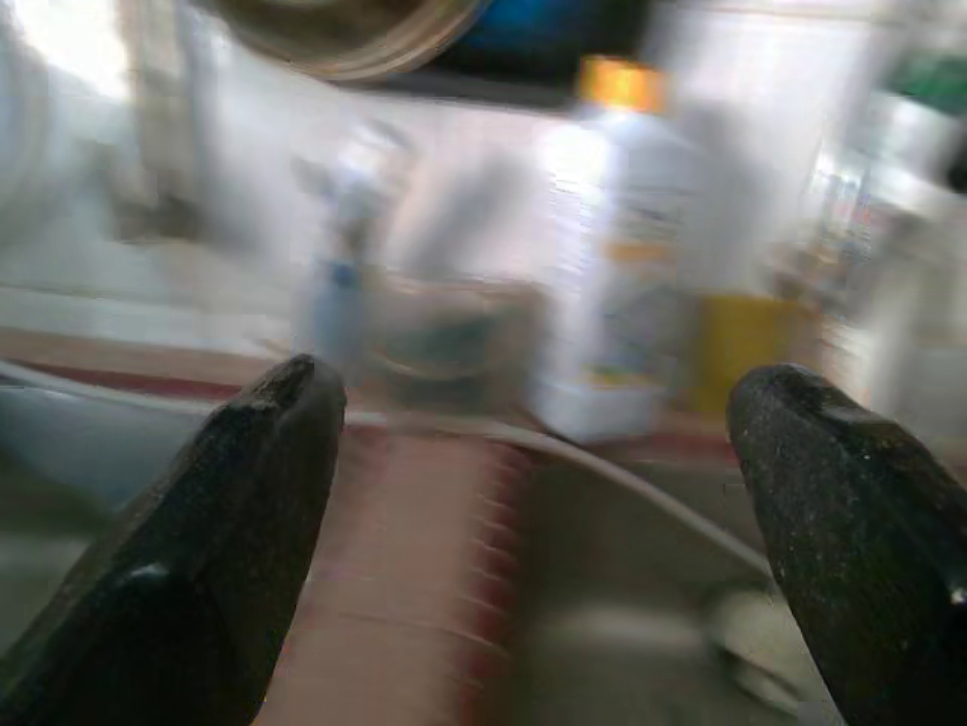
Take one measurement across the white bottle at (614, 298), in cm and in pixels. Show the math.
Physical size ≈ 22.3 cm
Edge pixels: (609, 436), (623, 61)
Apparent size = sqrt((623 - 609)^2 + (436 - 61)^2) = 375 px
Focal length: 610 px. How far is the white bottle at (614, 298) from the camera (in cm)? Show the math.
Distance = focal length * physical size / apparent size = 610 * 22.3 / 375 = 36.3 cm
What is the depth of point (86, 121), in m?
0.447
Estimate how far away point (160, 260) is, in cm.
47.7
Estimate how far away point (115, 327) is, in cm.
49.9
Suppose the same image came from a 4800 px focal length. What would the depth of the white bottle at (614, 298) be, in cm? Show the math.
Distance = focal length * physical size / apparent size = 4800 * 22.3 / 375 = 285.4 cm
